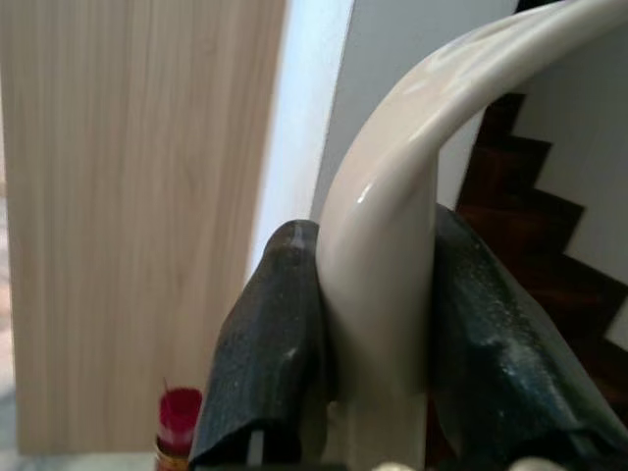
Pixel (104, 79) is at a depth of 26.5 inches.
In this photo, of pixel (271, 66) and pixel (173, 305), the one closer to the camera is pixel (271, 66).
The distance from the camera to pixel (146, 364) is 34.9 inches.
